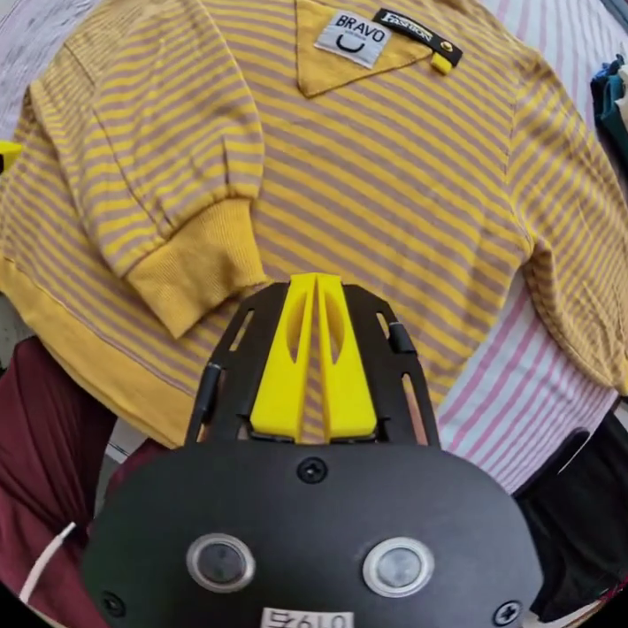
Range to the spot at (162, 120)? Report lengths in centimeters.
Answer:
Approximately 18.3 cm.
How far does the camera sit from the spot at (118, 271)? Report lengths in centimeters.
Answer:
Approximately 20.7 cm.
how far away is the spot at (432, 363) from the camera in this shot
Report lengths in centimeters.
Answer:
Approximately 23.6 cm.
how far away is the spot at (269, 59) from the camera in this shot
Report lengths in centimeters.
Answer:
Approximately 16.8 cm.
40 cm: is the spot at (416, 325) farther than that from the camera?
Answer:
No.
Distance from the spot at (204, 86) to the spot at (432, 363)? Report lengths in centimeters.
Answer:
Approximately 38.0 cm.
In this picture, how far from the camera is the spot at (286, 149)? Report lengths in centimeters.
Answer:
Approximately 20.1 cm.
